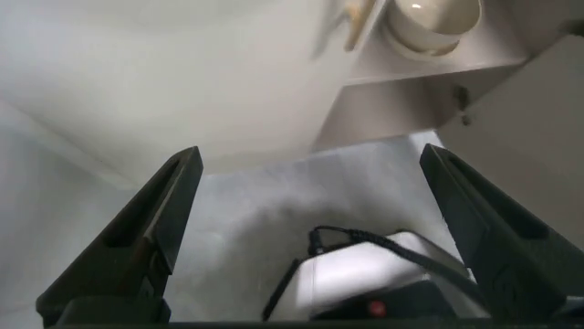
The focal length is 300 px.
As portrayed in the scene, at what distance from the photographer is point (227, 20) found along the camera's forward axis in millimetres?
266

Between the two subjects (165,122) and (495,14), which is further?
(495,14)

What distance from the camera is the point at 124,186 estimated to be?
599 millimetres

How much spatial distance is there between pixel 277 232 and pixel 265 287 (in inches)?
5.66

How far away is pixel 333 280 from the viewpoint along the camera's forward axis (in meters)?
0.554

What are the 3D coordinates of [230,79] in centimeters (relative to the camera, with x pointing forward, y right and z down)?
(35.3, -7.5, -10.5)

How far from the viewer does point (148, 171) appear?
1.811ft

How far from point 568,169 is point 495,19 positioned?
31.7 cm

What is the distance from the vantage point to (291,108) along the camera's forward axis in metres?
0.466

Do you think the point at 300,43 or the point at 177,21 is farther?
the point at 300,43

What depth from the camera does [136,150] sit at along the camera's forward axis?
461mm

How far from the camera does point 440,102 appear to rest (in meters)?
0.795

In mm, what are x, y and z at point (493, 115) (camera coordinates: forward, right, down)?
(651, 443, -115)

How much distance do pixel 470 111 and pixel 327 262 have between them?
499 mm

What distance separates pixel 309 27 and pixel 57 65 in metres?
0.240

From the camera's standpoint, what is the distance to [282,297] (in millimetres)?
549

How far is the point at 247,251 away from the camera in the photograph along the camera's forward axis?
787 millimetres

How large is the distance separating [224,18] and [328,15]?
0.103 meters

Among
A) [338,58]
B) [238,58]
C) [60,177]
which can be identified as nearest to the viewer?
[238,58]

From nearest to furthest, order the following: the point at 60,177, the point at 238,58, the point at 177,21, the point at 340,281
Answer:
the point at 177,21
the point at 238,58
the point at 60,177
the point at 340,281

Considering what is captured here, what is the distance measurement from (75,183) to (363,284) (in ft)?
1.742

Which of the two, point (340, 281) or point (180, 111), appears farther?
point (340, 281)

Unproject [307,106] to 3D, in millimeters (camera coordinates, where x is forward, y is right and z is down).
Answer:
(474, 22, -98)
